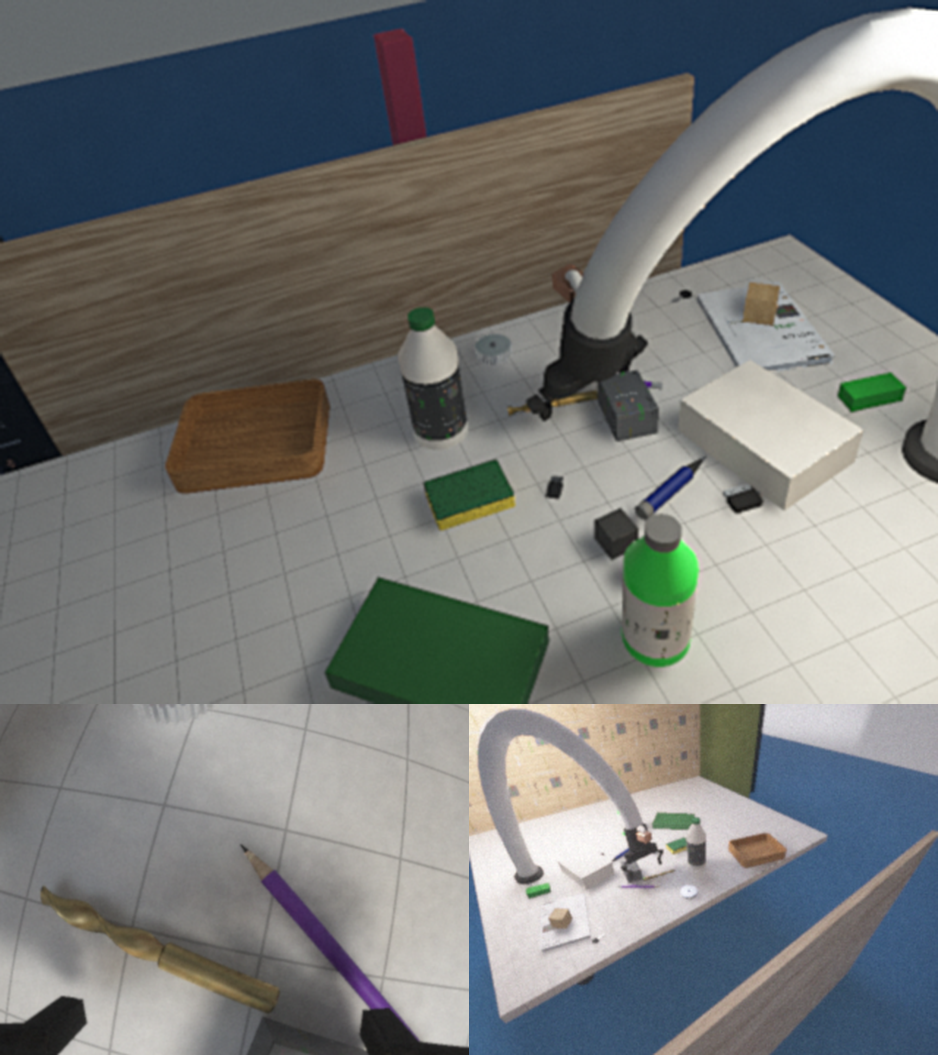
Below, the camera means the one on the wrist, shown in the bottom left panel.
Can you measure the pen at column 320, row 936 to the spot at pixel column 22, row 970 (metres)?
0.142 m.

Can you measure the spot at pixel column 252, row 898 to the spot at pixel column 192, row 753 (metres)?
0.079 m.

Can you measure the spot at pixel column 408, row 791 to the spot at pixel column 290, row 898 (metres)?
0.089 m.

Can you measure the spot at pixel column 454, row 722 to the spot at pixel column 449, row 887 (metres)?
0.109 m.

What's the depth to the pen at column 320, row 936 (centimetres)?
14.8 cm.

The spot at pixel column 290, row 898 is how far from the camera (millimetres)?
151 mm.

